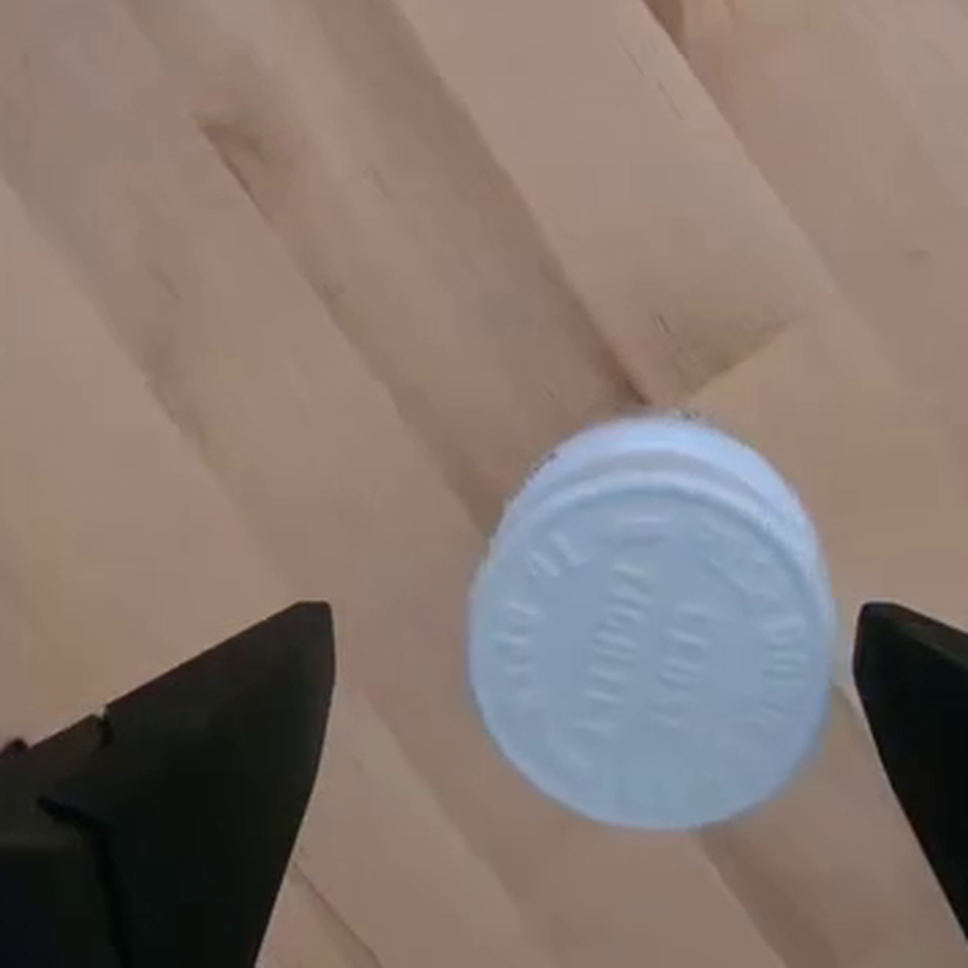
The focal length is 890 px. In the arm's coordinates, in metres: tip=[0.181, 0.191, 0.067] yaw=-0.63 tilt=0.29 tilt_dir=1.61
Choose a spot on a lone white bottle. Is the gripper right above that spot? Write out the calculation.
Lone white bottle: pixel (651, 656)
Going straight down, the gripper lands at: (606, 634)
Gap right in the image ≈ 0.006 m
Gap up in the image ≈ 0.002 m
Image right, in the arm's axes = (cos(yaw), sin(yaw)) = (cos(-0.63), sin(-0.63)) = (0.808, -0.589)
Image up, in the arm's axes = (-sin(yaw), cos(yaw)) = (0.589, 0.808)
Move = gap right × image right + gap up × image up = 0.006 × (0.808, -0.589) + 0.002 × (0.589, 0.808) = (0.006, -0.002) m
Target = tip + move = (0.181, 0.191) + (0.006, -0.002) = (0.187, 0.189) m
Distance to move = √(0.006² + (-0.002)²) = 0.006 m
Lined up (within 0.02 m)? 0.006 < 0.02, so yes
